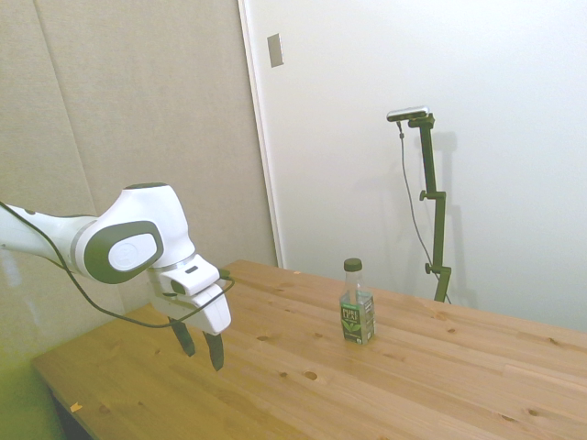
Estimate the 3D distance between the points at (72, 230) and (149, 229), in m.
0.11
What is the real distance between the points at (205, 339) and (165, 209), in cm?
23.5
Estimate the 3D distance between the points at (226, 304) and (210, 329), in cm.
4.6
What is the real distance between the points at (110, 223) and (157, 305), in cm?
24.3
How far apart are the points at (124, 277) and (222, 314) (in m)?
0.16
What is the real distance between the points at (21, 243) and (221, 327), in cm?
30.9
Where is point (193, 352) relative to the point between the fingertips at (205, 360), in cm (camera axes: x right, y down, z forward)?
-3.0, -0.6, 2.6
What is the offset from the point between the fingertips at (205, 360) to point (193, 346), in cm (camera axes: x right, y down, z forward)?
-2.9, -1.7, 2.6
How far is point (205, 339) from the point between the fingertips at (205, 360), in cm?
8.4
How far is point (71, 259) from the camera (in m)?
0.52
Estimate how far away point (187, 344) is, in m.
0.69
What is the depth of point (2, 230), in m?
0.49
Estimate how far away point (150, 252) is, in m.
0.53
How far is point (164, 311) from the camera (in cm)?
67.3
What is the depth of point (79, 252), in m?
0.49
